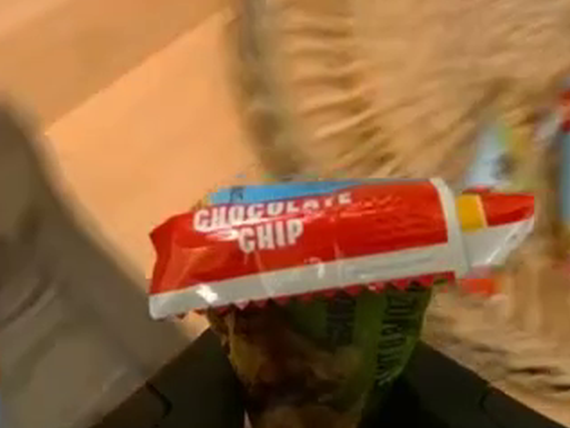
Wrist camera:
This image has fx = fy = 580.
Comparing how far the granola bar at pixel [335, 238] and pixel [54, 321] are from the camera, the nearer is the granola bar at pixel [335, 238].
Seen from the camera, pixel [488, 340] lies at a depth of 29.5 centimetres.
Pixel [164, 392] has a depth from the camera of 7.0 centimetres.
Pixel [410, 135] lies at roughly 33.1 centimetres from the camera.
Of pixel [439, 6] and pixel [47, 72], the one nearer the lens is pixel [47, 72].
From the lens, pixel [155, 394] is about 6.9 centimetres away.
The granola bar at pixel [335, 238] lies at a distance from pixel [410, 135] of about 28.1 centimetres.
